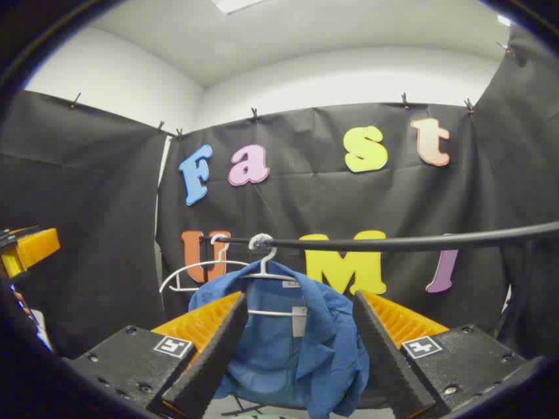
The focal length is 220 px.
Q: How far does the spot at x=345, y=198 lie from the point of view of this shot in cm? Roughly is fine.
A: The spot at x=345, y=198 sits 84 cm from the camera.
Q: How far does the blue jacket at x=300, y=352 lie from the point of view of this shot in cm? Roughly is fine.
A: The blue jacket at x=300, y=352 sits 34 cm from the camera.
Q: How far does the spot at x=154, y=97 lie from the point of view of this shot in cm? Roughly is fine.
A: The spot at x=154, y=97 sits 147 cm from the camera.
Q: How far does the spot at x=291, y=184 lie from the point of view of this shot in cm? Roughly is fine.
A: The spot at x=291, y=184 sits 92 cm from the camera.
Q: How far does the spot at x=268, y=122 lie from the point of view of this shot in cm? Roughly is fine.
A: The spot at x=268, y=122 sits 102 cm from the camera.
Q: How far does the spot at x=370, y=130 lie from the point of view of this shot in cm? Roughly is fine.
A: The spot at x=370, y=130 sits 88 cm from the camera.
